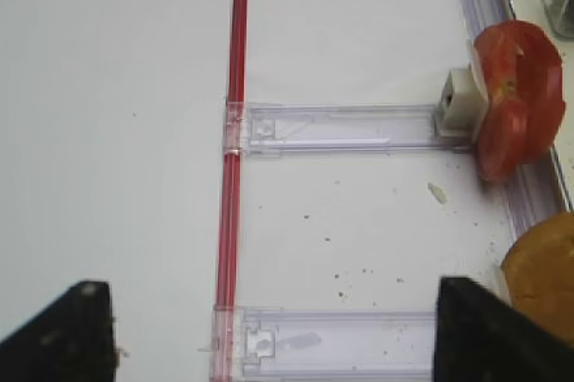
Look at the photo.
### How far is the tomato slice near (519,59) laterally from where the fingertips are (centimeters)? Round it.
right by 14

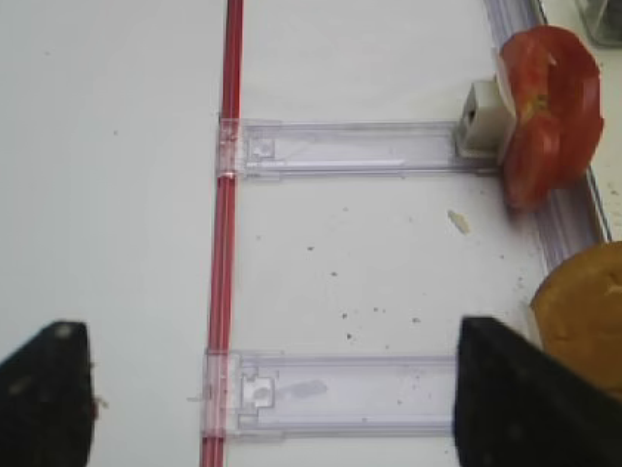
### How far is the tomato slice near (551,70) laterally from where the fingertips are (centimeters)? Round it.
right by 14

